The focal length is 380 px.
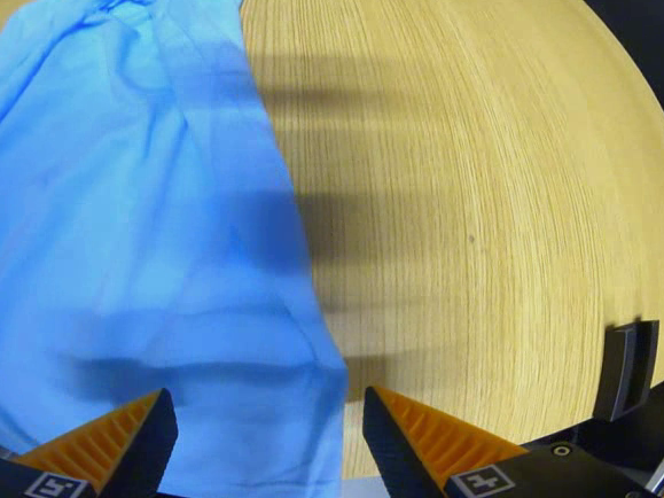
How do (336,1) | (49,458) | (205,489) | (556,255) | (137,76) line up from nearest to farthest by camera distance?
(49,458) < (205,489) < (137,76) < (556,255) < (336,1)

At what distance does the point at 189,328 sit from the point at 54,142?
0.416 feet

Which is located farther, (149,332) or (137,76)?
(137,76)

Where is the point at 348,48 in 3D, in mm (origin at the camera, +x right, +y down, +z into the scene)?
(17, -146, 208)

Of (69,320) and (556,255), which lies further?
(556,255)

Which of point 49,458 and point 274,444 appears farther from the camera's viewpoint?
point 274,444

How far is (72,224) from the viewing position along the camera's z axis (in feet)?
0.446

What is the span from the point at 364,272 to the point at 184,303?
0.083m

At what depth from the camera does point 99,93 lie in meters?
0.152

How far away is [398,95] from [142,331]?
0.655 feet

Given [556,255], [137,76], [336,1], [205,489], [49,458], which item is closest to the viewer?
[49,458]

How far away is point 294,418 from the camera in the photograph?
142mm

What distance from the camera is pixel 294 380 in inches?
5.71

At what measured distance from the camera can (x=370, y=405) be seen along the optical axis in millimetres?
140

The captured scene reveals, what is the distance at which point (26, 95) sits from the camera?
13.6 cm

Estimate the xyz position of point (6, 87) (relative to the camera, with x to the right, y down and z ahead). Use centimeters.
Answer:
(-18.5, -11.1, 13.2)

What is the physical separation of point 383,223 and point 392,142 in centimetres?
5.3

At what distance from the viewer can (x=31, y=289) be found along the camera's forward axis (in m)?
0.124

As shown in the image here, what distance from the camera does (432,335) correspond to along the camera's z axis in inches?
6.67

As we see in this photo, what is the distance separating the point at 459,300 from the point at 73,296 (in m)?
0.181

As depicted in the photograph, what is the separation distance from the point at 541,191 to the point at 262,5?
0.779 ft

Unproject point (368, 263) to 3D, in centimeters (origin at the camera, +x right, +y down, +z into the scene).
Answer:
(1.8, 0.8, 17.4)

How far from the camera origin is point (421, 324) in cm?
17.0
